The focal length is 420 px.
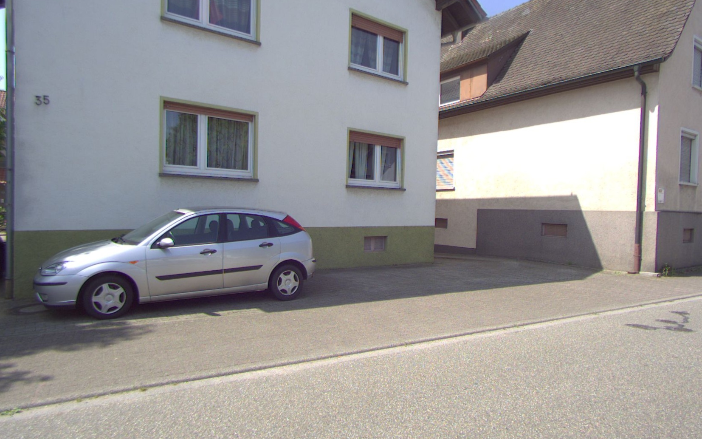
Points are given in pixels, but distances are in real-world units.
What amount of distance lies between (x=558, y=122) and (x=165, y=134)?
37.5 ft

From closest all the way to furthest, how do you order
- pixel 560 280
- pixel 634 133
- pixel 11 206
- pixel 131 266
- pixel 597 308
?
pixel 131 266, pixel 11 206, pixel 597 308, pixel 560 280, pixel 634 133

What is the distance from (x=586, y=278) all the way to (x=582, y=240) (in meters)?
3.13

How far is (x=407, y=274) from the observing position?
31.3 ft

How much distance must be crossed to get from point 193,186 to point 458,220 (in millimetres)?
11056

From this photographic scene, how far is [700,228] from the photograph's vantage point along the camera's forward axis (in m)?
13.5

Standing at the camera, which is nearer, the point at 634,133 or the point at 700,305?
the point at 700,305

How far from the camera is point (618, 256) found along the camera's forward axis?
471 inches

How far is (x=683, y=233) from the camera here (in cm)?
1300

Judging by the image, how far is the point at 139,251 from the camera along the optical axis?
18.3 feet

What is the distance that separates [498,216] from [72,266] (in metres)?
13.1

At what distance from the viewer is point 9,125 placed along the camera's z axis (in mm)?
6203

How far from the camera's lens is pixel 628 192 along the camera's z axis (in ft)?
38.5

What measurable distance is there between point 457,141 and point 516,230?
4073 millimetres

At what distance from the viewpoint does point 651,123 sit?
37.2 ft

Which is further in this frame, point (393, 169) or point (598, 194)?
point (598, 194)

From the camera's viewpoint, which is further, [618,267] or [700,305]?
[618,267]

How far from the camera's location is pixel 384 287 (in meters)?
7.86

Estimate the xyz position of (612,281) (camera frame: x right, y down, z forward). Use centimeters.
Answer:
(592, 134, 981)

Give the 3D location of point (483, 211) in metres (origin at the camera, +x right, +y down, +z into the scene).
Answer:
(4.79, -0.30, 15.37)

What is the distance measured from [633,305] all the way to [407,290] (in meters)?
3.93

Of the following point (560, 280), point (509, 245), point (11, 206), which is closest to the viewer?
point (11, 206)

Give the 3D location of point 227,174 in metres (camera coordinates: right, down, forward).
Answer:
(-2.55, -0.89, 8.53)
